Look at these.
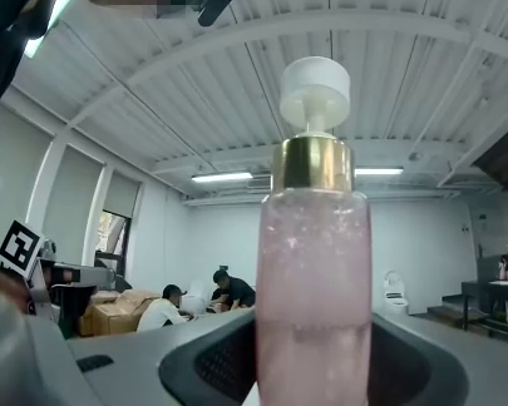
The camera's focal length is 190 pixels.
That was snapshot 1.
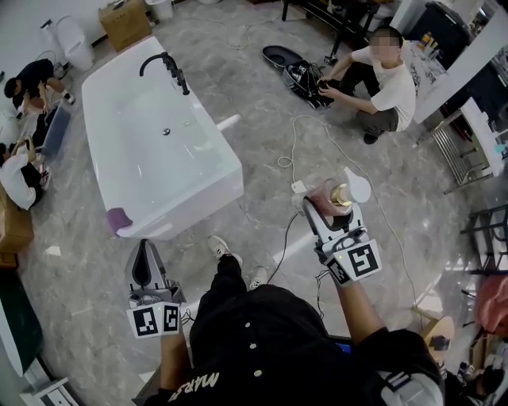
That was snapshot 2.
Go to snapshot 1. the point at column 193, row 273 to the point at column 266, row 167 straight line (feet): 10.1
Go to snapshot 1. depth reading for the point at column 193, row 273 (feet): 14.9
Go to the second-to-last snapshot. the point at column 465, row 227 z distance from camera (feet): 8.0
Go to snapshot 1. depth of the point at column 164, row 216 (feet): 14.2
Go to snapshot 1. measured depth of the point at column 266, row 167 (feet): 11.5
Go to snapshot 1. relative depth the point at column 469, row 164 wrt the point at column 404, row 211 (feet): -4.5
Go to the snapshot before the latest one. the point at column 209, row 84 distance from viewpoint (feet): 6.4
